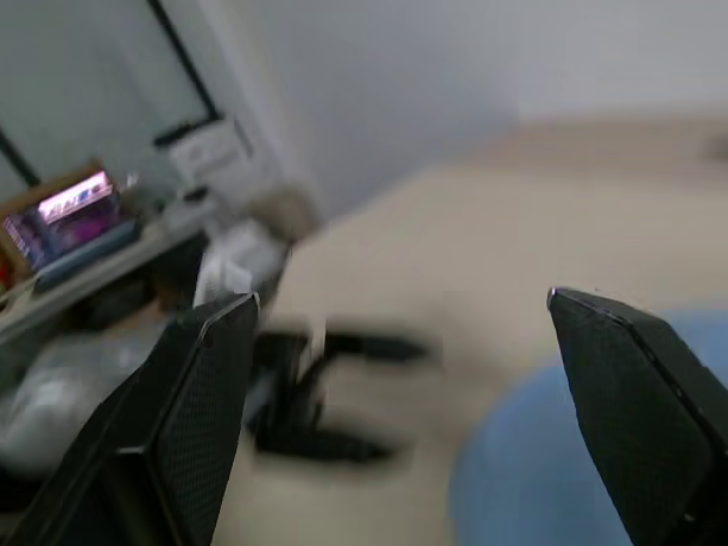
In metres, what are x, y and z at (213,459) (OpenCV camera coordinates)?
(-0.024, 0.029, 0.073)

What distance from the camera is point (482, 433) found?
0.28m

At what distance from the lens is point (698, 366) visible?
6.6 cm

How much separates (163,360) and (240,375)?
0.076 feet

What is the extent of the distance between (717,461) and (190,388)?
0.07 metres

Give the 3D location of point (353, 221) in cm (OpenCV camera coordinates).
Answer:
(-1.8, -8.8, 79.8)

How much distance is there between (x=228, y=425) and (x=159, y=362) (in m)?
0.02

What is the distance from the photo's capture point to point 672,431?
63 mm

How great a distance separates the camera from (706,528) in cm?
6.1

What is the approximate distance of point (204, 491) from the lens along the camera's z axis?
0.07 m

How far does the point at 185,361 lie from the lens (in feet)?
0.22

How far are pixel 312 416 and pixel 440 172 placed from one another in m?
0.64

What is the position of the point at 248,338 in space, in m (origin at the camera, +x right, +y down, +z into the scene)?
(-0.024, 0.014, 0.098)

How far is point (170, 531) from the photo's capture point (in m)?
0.06

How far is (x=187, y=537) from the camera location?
0.06 metres

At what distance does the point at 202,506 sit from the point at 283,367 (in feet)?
0.58

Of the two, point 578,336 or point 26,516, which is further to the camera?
point 578,336

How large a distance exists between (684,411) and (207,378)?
67mm

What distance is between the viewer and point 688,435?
61mm
